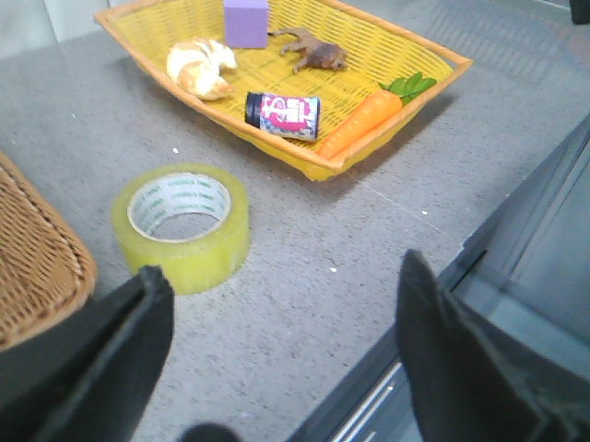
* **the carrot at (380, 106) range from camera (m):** 0.496
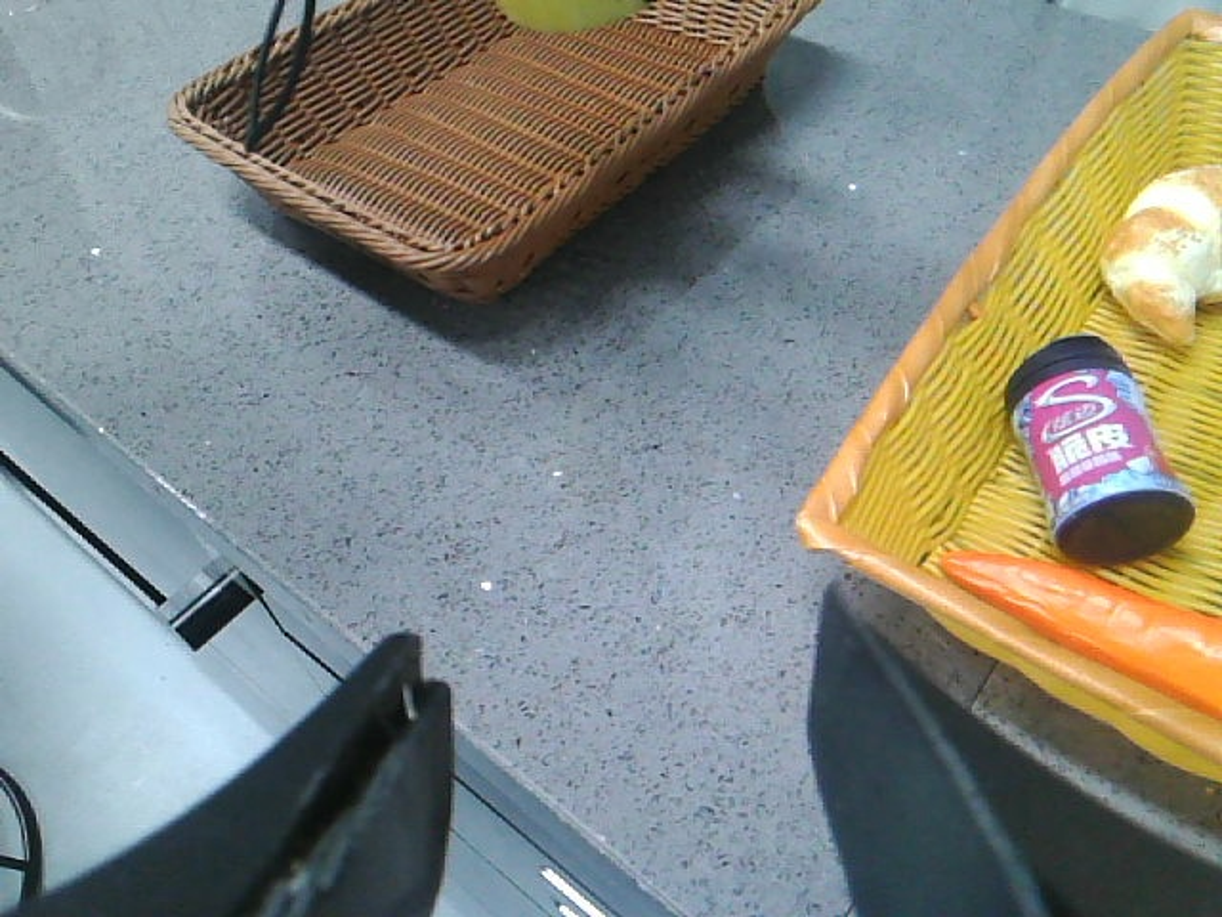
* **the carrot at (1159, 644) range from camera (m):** 0.308
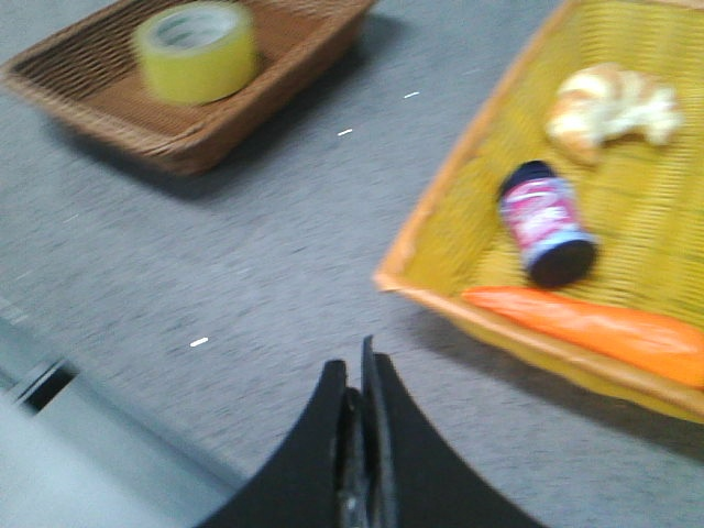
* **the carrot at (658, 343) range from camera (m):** 0.294
